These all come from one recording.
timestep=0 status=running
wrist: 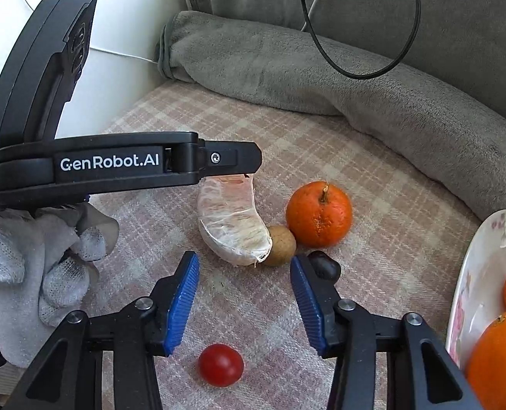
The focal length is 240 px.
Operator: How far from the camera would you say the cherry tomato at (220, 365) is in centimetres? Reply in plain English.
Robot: It's about 10.0 cm away.
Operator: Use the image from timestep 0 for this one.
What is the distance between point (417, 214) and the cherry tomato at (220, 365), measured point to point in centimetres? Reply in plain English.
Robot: roughly 16.6 cm
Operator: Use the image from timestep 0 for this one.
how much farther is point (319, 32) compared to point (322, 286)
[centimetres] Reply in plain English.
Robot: 10.3 cm more distance.
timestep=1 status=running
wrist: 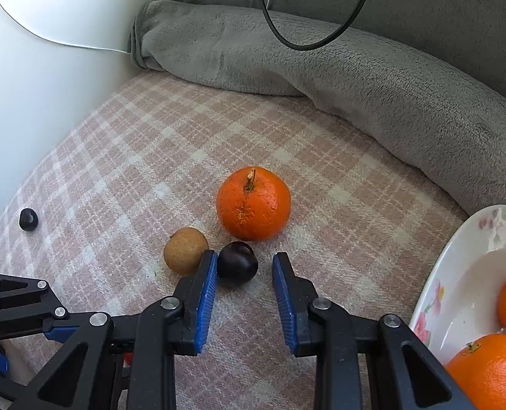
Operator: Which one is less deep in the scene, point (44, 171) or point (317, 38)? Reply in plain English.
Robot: Point (317, 38) sits closer.
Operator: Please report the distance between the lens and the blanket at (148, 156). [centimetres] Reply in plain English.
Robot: 18.7 cm or so.
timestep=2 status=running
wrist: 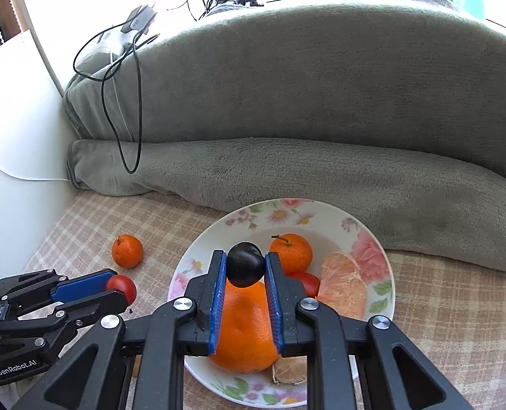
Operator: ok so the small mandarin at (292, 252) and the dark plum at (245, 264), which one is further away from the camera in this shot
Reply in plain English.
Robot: The small mandarin is the farther one.
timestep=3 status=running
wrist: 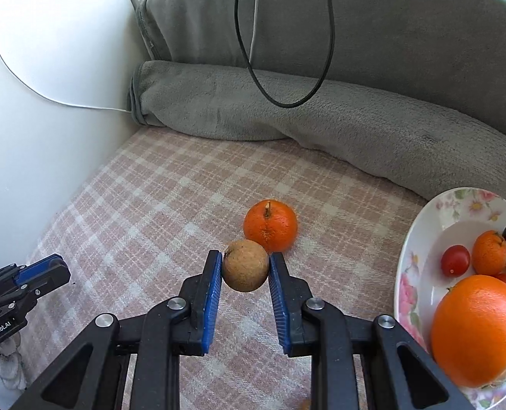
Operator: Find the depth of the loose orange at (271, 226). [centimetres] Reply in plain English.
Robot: The camera is 16.6 cm from the loose orange at (271, 226).
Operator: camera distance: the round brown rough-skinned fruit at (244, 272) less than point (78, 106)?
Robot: yep
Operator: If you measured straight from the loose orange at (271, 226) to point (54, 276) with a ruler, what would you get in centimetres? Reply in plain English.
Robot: About 19.2 cm, straight-line.
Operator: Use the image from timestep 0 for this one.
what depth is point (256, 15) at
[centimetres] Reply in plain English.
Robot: The depth is 21.5 cm.
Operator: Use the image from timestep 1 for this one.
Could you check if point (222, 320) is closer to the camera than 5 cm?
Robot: nope
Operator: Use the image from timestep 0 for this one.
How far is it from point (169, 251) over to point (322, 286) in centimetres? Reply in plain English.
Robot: Estimated: 11.5 cm.
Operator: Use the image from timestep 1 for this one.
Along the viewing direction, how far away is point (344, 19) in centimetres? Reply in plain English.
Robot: The depth is 13.4 cm.
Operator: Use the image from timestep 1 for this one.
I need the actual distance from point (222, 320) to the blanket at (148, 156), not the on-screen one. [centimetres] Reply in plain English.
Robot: That's roughly 14.5 cm.
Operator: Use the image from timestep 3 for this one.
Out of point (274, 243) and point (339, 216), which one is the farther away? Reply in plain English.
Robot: Point (339, 216) is further.
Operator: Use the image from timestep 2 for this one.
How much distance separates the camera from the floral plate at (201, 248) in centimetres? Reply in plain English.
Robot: Roughly 21.6 cm from the viewpoint.
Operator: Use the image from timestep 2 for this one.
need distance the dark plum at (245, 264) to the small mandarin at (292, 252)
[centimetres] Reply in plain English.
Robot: Roughly 7.9 cm in a straight line.
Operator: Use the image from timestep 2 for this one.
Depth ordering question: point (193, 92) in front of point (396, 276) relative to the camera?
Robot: nope
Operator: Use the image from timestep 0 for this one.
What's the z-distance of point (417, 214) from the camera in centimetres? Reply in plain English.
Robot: Around 15.0 cm.
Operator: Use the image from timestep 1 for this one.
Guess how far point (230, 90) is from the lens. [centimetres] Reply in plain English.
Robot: The depth is 21.4 cm.
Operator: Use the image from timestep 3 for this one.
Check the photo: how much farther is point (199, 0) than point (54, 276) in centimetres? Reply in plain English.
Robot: by 5.3 cm
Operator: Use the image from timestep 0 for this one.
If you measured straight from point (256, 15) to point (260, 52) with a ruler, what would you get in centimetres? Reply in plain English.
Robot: Best guess: 6.3 cm.
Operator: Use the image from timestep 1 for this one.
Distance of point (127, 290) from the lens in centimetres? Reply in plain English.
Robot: I'd say 13.2 cm.
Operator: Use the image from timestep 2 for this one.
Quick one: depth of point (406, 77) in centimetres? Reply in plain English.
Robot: The camera is 12.9 cm from point (406, 77).
